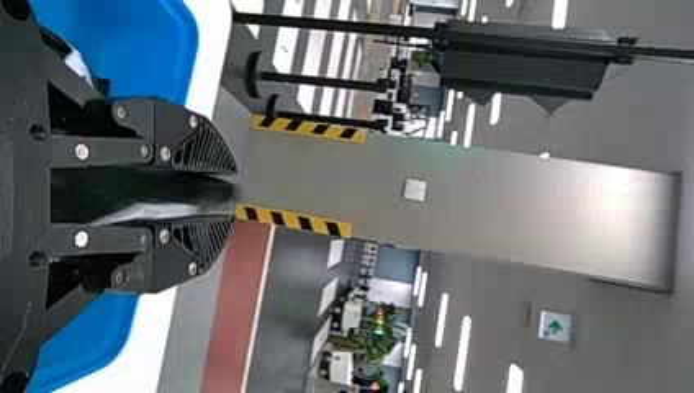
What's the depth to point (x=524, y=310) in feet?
That's 12.6 feet.
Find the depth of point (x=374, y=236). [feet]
That's 7.3 feet.
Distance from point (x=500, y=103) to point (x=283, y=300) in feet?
~16.0 feet
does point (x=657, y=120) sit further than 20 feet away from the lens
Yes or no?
no
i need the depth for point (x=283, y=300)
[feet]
About 13.4 feet.
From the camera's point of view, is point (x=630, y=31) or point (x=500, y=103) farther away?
The more distant is point (x=500, y=103).
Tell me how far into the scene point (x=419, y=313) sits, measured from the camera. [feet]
It's about 38.0 feet away.
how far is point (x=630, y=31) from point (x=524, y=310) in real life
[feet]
Around 9.2 feet, point to point.
